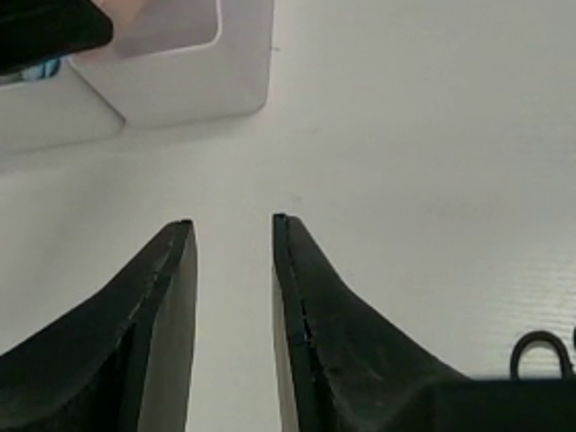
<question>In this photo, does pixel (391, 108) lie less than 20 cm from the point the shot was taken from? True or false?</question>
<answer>False.</answer>
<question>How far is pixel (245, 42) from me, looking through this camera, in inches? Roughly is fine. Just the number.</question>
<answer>18</answer>
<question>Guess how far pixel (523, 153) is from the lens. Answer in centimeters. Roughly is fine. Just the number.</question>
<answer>41</answer>
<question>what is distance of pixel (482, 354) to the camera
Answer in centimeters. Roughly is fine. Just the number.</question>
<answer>38</answer>
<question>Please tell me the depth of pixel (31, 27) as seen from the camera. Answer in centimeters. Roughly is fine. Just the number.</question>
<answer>34</answer>
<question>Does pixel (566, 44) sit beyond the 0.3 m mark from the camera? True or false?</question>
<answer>True.</answer>
